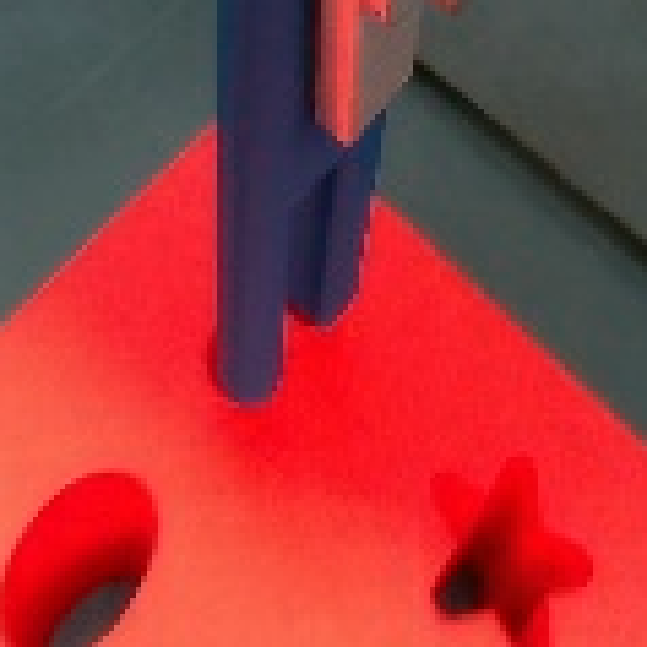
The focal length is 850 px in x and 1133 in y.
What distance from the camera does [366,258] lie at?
0.747ft

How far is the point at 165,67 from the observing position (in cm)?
31.7

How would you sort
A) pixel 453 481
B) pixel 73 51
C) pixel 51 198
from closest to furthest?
pixel 453 481 < pixel 51 198 < pixel 73 51

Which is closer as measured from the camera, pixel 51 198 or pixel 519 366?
pixel 519 366

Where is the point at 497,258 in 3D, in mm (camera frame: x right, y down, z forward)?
(60, -17, 298)

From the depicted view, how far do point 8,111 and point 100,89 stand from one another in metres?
0.034

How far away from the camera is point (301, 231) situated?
0.624 ft

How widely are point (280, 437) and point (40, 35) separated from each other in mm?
184

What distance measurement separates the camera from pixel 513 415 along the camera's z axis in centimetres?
21.3

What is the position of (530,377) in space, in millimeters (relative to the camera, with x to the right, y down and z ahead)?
(51, 10, 218)

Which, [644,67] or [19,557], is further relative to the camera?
[644,67]

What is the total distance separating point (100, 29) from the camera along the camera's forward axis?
12.65 inches

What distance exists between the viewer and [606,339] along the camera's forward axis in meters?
0.289

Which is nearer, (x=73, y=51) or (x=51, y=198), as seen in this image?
(x=51, y=198)

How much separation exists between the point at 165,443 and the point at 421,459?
60 millimetres

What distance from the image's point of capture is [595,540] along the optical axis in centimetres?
20.2

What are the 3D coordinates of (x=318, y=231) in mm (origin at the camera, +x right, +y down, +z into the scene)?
(-1, -15, 186)

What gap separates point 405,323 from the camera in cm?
22.1

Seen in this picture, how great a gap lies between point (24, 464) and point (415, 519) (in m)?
0.089

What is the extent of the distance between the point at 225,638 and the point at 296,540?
0.074ft

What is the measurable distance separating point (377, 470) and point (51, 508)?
74mm

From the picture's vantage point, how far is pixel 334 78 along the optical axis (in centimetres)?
13.3

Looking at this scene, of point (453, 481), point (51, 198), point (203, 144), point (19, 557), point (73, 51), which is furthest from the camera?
point (73, 51)
